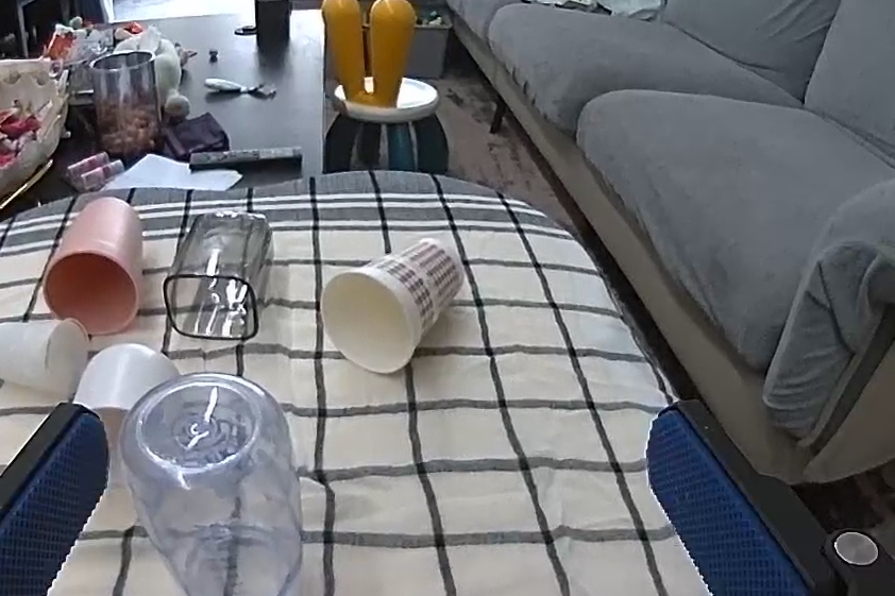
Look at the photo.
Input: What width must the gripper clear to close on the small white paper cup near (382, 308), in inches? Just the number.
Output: 2.5
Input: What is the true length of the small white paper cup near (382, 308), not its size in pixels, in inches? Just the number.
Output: 4.0
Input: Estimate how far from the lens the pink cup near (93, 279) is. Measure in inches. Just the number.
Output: 17.9
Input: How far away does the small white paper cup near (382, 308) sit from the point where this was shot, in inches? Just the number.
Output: 16.2
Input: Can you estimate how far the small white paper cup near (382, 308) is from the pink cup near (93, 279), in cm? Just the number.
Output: 21.9
